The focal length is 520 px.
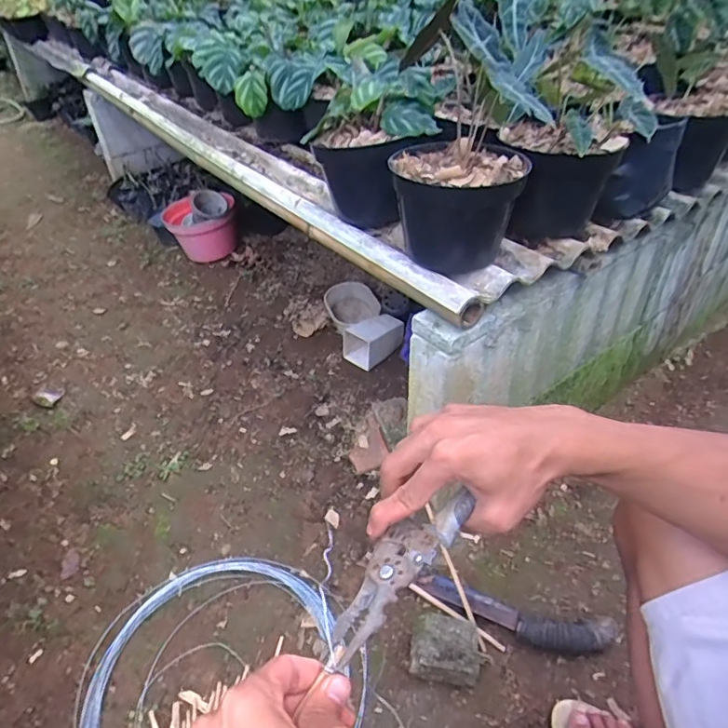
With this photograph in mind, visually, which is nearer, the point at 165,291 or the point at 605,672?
the point at 605,672

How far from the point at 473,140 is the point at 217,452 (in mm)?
753

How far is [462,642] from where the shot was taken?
73.2 cm

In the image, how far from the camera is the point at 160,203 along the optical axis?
177.5 cm

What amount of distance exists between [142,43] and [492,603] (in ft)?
5.88

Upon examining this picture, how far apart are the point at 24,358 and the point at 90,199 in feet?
3.86

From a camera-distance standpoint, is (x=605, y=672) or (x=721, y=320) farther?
(x=721, y=320)

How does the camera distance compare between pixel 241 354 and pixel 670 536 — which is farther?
pixel 241 354

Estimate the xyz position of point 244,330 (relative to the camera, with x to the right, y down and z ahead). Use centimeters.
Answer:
(-31.9, -9.1, 138.6)

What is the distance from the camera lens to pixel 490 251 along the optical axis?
2.358 feet

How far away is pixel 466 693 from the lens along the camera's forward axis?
721 millimetres

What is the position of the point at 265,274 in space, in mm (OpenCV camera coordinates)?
(-297, -272, 1575)

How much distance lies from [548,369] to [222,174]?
0.78 meters

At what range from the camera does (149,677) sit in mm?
758

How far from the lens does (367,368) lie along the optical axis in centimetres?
123.4

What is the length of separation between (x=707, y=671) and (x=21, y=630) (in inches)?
35.87

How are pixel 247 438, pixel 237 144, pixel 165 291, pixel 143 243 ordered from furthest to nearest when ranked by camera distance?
pixel 143 243 → pixel 165 291 → pixel 237 144 → pixel 247 438

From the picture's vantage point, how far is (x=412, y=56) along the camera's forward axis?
0.70m

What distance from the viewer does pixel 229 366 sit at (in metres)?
1.29

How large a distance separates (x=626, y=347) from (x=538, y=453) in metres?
0.77

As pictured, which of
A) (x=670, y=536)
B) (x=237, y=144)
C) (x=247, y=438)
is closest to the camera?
(x=670, y=536)

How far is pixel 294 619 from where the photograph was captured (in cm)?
81.2

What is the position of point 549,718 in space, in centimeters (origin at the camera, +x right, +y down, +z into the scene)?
(24.6, 46.9, 68.8)
